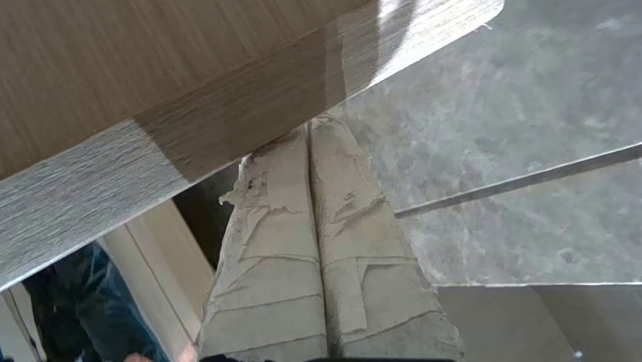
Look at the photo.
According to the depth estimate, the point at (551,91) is 21 cm from the camera.
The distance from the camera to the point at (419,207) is 32 cm.
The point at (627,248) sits 22 cm from the camera.
